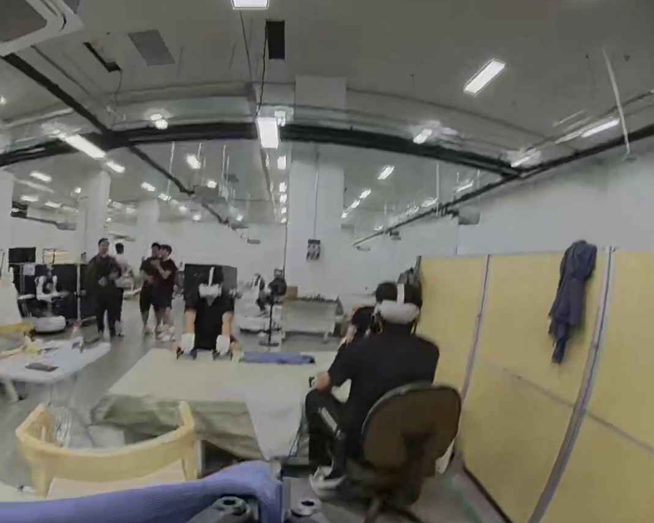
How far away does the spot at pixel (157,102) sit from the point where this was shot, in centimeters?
567.1 centimeters
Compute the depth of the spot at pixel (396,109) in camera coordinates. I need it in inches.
280.5 inches
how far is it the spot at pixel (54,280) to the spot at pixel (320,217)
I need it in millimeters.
5010 millimeters
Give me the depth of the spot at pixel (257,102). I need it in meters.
5.564 meters
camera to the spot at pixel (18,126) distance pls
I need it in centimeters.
508.2 centimeters
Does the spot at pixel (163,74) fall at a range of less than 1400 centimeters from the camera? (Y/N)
Y
